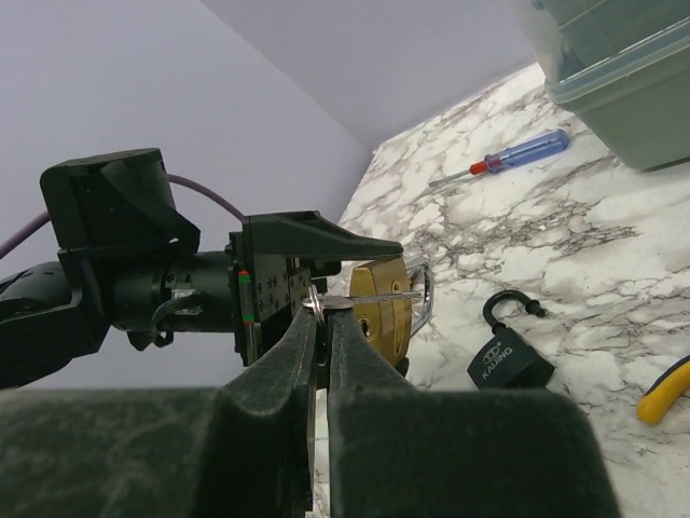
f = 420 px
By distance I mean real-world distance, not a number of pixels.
The spot at pixel [216, 151] and the spot at pixel [475, 275] sit about 53.9 cm from each other.
The distance from the camera to the spot at pixel [169, 355] comes out to 69.1 cm.
Measured from the camera, the spot at pixel [52, 210] is 25.5 cm away.
From the camera's viewpoint, the farther of the spot at pixel [340, 79] and the spot at pixel [475, 275] is the spot at pixel [340, 79].
The spot at pixel [216, 151] appears at a camera distance of 76.6 cm.
Measured from the camera, the spot at pixel [602, 340] is 30.2 cm away.
